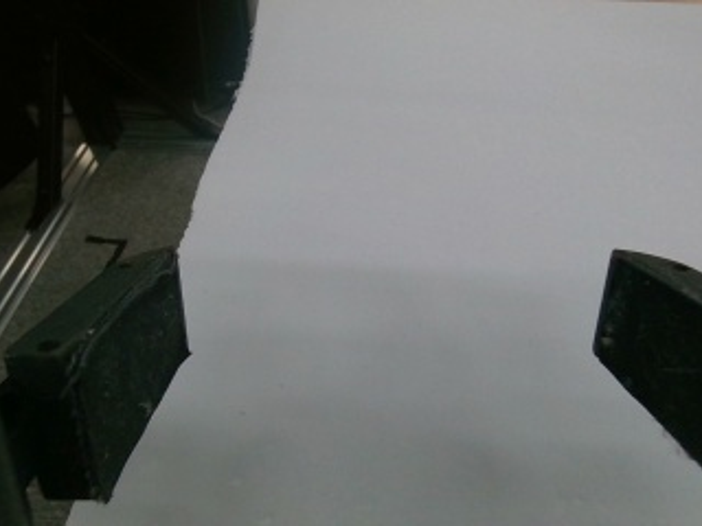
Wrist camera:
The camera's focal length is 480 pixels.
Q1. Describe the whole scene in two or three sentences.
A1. Two dark gripper fingers reach in from the left and right, held open over a plain white surface with nothing on it. The surface has an uneven left edge, and beyond it is a grey floor with a silvery metal strip and some dark structures in shadow.

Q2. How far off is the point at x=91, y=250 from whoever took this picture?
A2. approx. 119.0 cm

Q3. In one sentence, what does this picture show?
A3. It shows an open pair of dark gripper jaws above an empty white surface, with a dim grey floor visible at the left.

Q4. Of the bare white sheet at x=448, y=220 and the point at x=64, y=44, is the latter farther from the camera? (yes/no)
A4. yes

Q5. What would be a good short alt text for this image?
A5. Open black gripper fingers over a blank white sheet.

